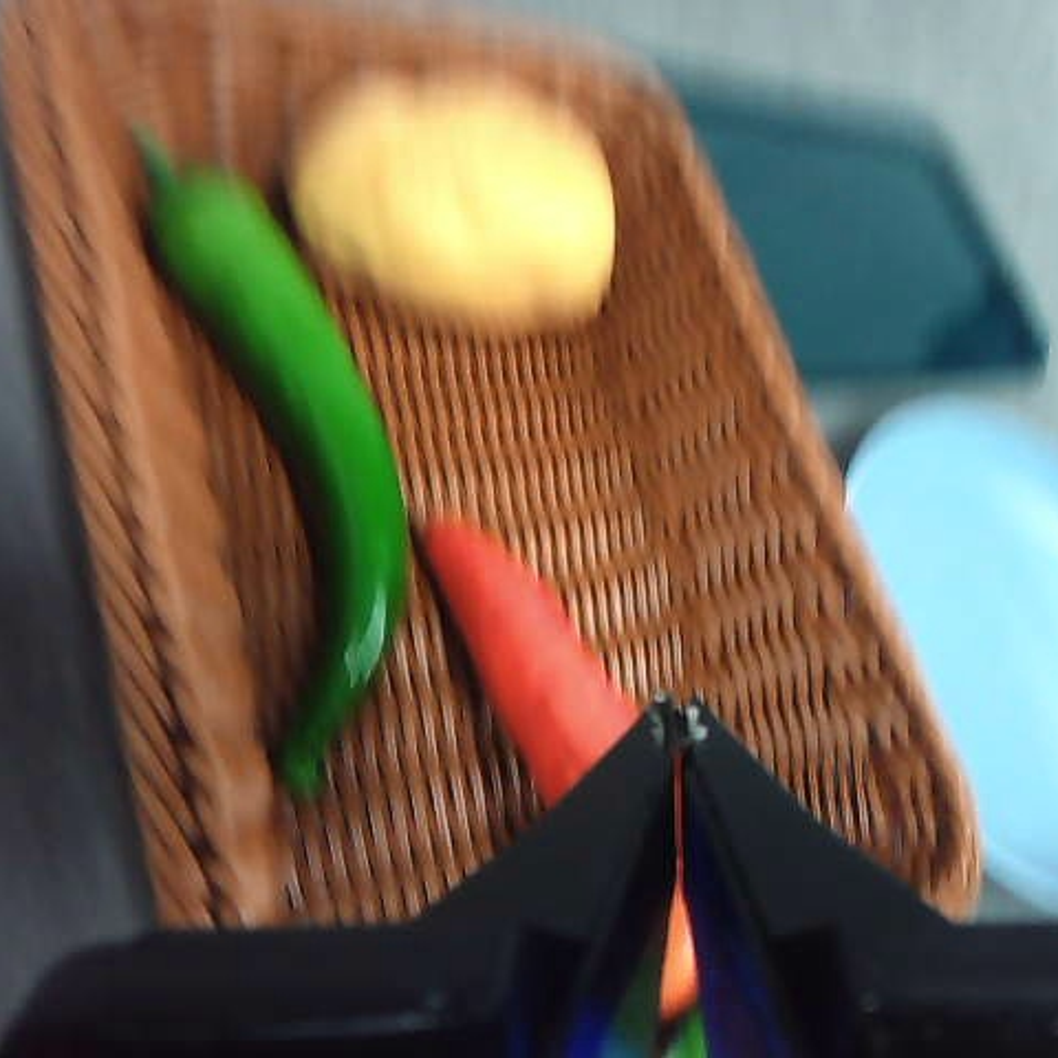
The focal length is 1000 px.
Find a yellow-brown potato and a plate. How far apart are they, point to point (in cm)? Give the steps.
Yellow-brown potato: at (452, 188), depth ≈ 26.9 cm
Plate: at (1041, 616), depth ≈ 42.1 cm
Difference across the image ≈ 24.8 cm
Depth difference = 42.1 - 26.9 = 15.2 cm
Distance = √(difference across the image² + depth difference²) = √(24.8² + 15.2²) = 29.1 cm
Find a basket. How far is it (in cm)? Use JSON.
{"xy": [644, 452], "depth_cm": 32.6}
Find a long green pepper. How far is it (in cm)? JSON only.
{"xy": [232, 263], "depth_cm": 25.3}
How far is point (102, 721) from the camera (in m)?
0.23
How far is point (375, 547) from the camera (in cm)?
25.0
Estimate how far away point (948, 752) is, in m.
0.27
